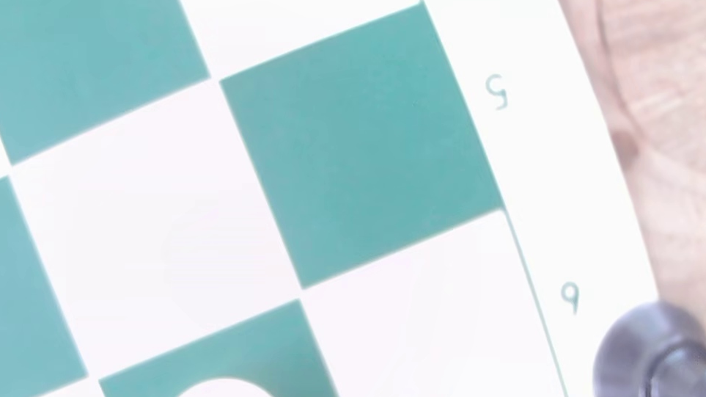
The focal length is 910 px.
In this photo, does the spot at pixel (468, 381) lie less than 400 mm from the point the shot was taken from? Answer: Yes.
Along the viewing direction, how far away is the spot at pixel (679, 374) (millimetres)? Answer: ~134 mm.
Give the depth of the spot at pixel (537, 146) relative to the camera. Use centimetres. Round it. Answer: ~15 cm.
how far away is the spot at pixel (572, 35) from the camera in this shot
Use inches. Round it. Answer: ~6 in.
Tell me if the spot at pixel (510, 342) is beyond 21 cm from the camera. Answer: No.
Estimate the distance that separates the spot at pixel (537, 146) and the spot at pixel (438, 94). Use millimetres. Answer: ~19 mm.
